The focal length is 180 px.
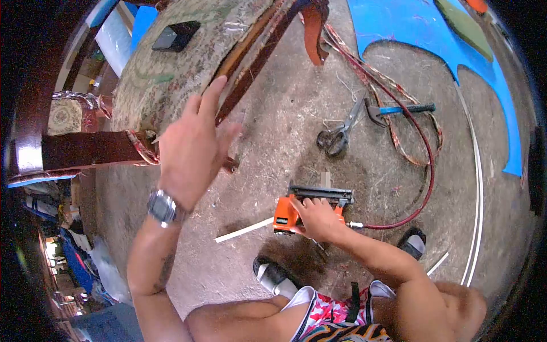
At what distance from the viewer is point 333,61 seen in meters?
0.527

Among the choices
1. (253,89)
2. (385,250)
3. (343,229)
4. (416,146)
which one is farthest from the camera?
(253,89)

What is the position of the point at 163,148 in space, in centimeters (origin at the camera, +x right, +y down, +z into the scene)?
(-12.5, -2.3, 16.3)

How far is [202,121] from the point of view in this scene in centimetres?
16.2

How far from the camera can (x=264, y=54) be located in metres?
0.251

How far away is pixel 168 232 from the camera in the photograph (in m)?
0.163

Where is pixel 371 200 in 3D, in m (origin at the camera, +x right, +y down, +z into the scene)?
(0.290, 0.094, 0.474)

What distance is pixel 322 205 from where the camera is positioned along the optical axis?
0.414 meters

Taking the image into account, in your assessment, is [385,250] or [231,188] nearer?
[385,250]

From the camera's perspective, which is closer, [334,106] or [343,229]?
[343,229]

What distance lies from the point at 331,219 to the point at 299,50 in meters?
0.622

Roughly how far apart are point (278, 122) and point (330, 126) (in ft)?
0.572

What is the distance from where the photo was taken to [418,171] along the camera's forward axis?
42.3 cm

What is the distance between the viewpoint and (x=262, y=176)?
585 mm

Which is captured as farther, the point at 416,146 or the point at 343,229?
the point at 416,146

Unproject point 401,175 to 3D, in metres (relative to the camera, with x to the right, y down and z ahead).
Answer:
(0.389, 0.018, 0.443)

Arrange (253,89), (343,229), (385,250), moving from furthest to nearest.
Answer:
(253,89), (343,229), (385,250)

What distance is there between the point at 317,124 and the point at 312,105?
7.0 centimetres

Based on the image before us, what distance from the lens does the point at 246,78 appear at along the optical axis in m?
0.252

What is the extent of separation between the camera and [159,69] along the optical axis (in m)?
0.256

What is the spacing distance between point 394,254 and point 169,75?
555mm

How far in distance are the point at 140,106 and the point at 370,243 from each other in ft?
1.792

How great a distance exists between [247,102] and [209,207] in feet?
1.425
